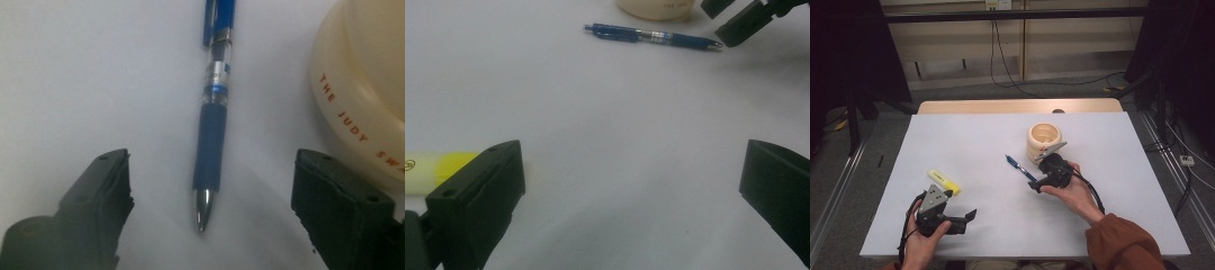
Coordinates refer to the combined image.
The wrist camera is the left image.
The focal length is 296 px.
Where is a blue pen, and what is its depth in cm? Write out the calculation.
Position in the image: (214, 109)
Endpoints: (201, 109), (225, 111)
Apparent span = sqrt((225 - 201)^2 + (111 - 109)^2) = 24 px
True span ≈ 1.1 cm
Distance = focal length * true span / apparent span = 296 * 1.1 / 24 = 13.6 cm
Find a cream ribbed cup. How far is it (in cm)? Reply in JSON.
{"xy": [400, 90], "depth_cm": 9.0}
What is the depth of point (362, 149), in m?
0.117
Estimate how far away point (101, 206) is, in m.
0.071
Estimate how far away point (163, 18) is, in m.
0.158
